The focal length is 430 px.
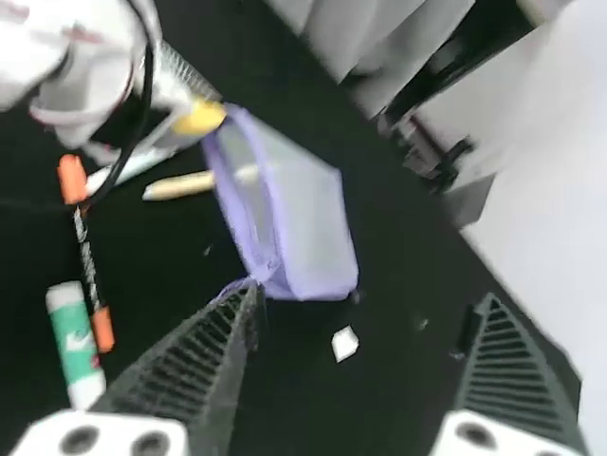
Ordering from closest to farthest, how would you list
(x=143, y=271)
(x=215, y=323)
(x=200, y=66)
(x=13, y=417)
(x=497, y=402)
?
1. (x=497, y=402)
2. (x=215, y=323)
3. (x=13, y=417)
4. (x=143, y=271)
5. (x=200, y=66)

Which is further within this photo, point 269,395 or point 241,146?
point 269,395

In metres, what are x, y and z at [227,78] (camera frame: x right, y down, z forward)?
(-0.070, -0.144, 0.426)

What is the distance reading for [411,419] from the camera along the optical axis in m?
0.414

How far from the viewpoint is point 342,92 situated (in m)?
0.516

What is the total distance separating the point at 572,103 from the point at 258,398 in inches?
41.16

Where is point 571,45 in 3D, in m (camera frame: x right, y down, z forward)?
(0.698, -0.455, 1.093)

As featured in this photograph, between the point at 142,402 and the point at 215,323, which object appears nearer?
the point at 142,402

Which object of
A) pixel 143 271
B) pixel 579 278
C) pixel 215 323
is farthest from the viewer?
pixel 579 278

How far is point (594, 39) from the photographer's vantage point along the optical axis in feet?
3.403

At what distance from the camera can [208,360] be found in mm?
94

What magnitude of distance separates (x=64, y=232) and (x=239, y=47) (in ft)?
0.857

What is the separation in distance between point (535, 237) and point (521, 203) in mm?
110

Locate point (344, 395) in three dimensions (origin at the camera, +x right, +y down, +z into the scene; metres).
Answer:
(0.042, 0.153, 0.382)

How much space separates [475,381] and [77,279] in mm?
281

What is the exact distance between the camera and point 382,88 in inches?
35.10

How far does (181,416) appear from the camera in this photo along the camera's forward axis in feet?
0.265

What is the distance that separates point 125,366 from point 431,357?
307mm

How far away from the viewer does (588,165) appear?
0.869 metres

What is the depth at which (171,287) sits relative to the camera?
0.329 meters

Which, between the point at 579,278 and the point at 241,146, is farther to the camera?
the point at 579,278

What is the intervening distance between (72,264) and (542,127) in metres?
1.097

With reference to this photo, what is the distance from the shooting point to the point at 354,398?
0.387 m
